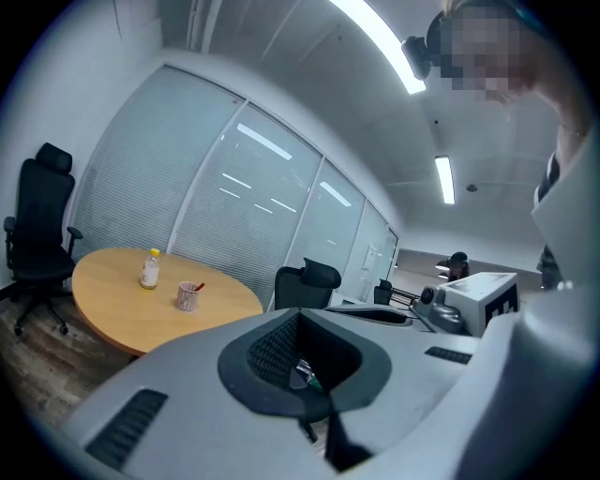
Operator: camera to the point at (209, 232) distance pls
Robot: The range from the camera to the point at (209, 232) is 3.8ft.
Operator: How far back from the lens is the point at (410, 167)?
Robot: The distance between the lens and the point at (410, 167) is 8.0ft.
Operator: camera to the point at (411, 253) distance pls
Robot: The photo places the point at (411, 253) at a depth of 12.5ft.
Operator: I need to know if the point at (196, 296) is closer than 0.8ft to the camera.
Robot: No
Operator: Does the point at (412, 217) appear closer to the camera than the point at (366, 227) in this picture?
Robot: No
